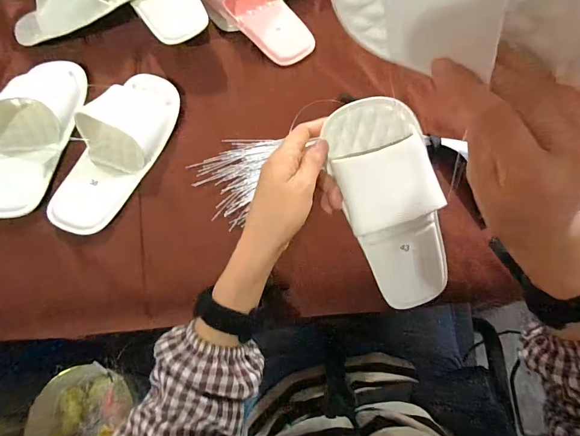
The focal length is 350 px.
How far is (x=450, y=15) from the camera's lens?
175mm

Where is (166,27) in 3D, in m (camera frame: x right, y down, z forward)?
(-0.171, -0.265, 0.486)

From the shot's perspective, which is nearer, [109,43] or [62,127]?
[62,127]

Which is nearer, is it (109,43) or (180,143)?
(180,143)

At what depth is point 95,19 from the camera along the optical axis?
502mm

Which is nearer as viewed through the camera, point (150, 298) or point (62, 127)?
point (150, 298)

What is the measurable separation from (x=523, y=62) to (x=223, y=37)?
448 mm

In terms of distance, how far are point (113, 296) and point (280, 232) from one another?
0.24 meters

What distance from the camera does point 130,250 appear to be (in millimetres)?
412

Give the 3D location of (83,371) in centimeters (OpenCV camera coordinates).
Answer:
(-50.5, 37.4, 85.3)

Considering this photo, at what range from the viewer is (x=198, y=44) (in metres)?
0.53

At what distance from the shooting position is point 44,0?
0.51 metres

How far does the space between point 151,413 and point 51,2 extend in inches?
21.70

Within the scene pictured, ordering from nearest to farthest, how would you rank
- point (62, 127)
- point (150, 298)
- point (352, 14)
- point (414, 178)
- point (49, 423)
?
point (352, 14) < point (414, 178) < point (150, 298) < point (62, 127) < point (49, 423)

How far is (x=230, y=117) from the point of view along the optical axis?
48.7 cm

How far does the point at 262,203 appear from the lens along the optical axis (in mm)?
298

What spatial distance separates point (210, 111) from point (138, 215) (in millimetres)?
172

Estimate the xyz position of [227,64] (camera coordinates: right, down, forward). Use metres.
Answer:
(-0.091, -0.224, 0.510)

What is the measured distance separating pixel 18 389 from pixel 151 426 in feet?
2.23

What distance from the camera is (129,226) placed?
16.55 inches

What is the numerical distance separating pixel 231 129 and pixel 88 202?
0.20 m

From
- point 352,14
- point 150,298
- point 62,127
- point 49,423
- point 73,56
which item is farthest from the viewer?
point 49,423

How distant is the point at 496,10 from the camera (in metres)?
0.16
